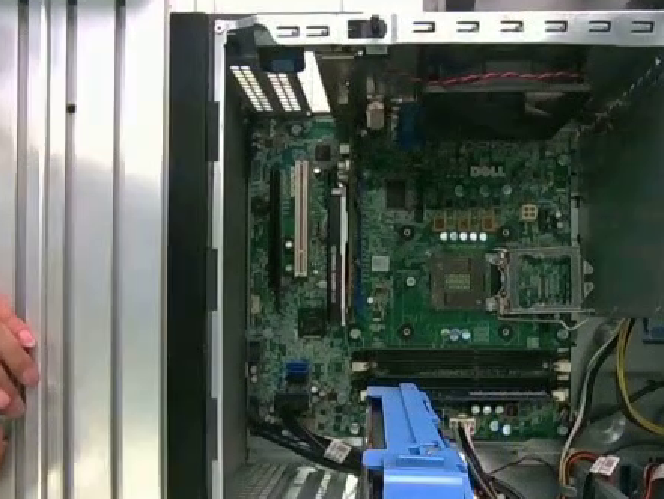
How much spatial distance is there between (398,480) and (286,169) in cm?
36.3

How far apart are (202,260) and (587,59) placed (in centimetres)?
22.6

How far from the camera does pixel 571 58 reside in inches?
12.28

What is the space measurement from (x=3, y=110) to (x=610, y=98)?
46.5 cm

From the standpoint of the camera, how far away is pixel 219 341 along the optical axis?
1.003 feet

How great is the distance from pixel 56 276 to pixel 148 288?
7.6 cm

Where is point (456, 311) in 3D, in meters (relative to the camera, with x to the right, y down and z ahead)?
(0.094, 0.047, 0.445)

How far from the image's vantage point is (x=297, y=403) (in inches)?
17.43

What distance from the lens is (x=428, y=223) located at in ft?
1.49

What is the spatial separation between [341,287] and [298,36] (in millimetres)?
151

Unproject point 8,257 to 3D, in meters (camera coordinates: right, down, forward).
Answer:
(-0.262, 0.007, 0.502)

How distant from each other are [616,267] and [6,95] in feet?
1.60

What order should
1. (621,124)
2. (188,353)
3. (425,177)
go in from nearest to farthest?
1. (188,353)
2. (621,124)
3. (425,177)

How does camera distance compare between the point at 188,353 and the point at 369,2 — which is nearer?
the point at 188,353

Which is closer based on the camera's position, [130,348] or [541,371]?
[541,371]

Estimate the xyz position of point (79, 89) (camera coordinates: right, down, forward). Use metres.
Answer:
(-0.204, -0.129, 0.510)

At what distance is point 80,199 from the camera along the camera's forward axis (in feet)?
1.65

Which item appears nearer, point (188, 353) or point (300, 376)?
point (188, 353)

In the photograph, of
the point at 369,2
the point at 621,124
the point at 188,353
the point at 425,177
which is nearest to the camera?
the point at 188,353

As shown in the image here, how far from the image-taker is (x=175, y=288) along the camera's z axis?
305 millimetres

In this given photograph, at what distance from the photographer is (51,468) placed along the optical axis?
0.48 metres

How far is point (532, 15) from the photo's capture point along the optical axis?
0.992 ft

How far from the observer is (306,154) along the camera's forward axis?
46.7 centimetres
